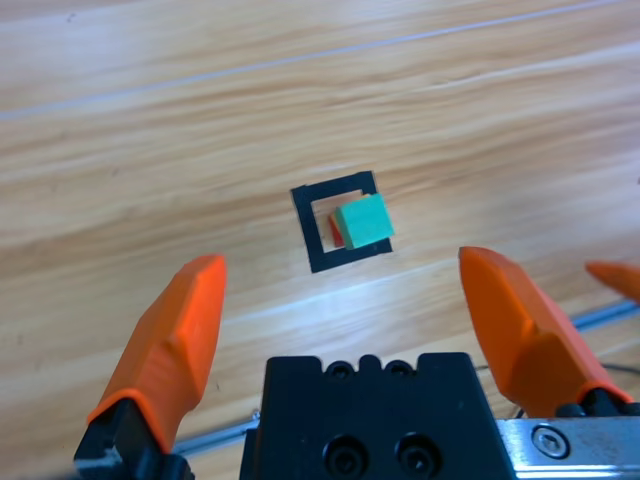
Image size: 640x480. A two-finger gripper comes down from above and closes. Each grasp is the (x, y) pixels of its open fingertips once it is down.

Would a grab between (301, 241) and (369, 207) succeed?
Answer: No

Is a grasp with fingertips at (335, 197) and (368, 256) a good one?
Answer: Yes

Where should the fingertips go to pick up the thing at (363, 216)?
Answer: [[357, 191], [360, 257]]

